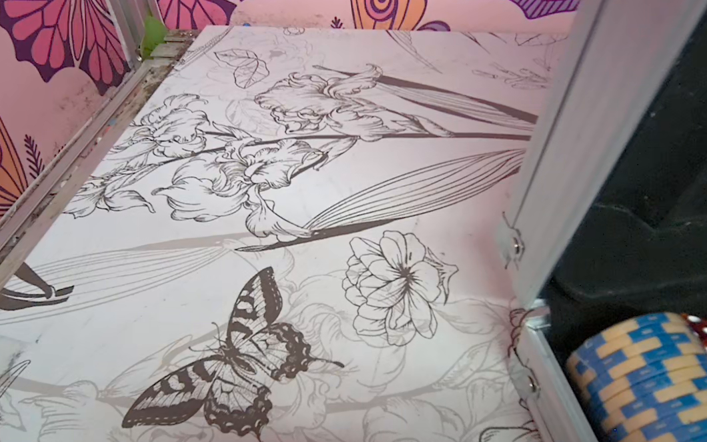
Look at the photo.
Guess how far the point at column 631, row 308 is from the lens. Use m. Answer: About 0.157 metres.
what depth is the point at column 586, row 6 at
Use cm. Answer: The depth is 11.5 centimetres.
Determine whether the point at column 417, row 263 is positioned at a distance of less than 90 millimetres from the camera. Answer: No
